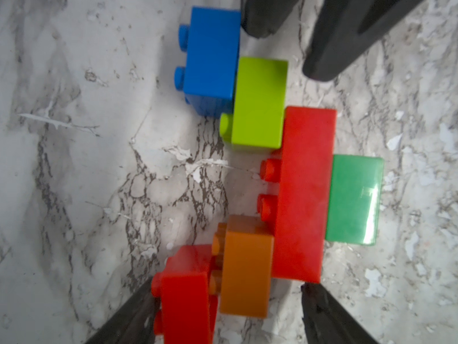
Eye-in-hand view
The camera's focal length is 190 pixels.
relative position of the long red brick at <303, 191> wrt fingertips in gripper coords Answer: 30 mm to the right, 48 mm up and 4 mm forward.
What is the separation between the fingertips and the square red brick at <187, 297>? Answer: The fingertips are 28 mm from the square red brick at <187, 297>.
